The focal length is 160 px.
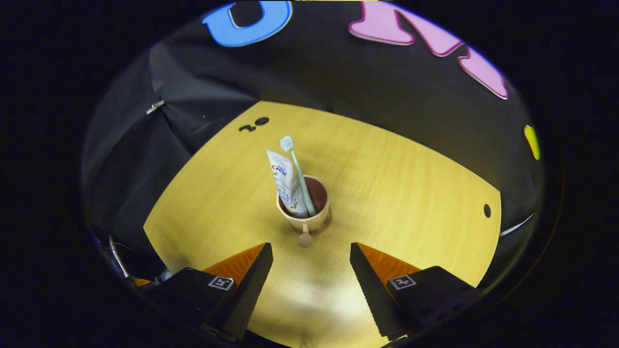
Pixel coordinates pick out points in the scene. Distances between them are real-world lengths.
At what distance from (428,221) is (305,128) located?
453 mm

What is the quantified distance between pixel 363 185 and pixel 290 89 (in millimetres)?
416

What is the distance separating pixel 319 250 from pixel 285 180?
0.184m

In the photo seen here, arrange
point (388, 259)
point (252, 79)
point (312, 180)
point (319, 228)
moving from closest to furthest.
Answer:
1. point (388, 259)
2. point (312, 180)
3. point (319, 228)
4. point (252, 79)

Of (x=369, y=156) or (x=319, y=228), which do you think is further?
(x=369, y=156)

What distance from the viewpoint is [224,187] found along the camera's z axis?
1.198 feet

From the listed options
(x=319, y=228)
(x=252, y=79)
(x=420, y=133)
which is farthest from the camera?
(x=252, y=79)

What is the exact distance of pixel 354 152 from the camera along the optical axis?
15.57 inches

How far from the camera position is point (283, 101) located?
1.776 feet

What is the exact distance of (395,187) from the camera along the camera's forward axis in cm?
32.6

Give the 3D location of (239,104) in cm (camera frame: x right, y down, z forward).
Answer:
(-32.8, -38.6, 58.5)

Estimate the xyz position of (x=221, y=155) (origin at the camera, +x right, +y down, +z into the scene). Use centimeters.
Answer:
(-28.5, -8.3, 43.7)

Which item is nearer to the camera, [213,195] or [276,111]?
[213,195]

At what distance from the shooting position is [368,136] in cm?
42.7

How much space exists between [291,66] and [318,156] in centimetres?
30.8

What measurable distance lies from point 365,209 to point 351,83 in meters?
0.347

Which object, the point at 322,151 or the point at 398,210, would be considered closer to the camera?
the point at 398,210

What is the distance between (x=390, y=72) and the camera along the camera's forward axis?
227mm

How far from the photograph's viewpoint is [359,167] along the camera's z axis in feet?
1.200

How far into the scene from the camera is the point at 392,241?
257mm

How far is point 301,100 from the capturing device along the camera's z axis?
0.487 meters

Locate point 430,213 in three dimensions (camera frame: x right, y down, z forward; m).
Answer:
(0.281, 0.095, 0.275)

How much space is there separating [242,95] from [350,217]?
68.0 centimetres
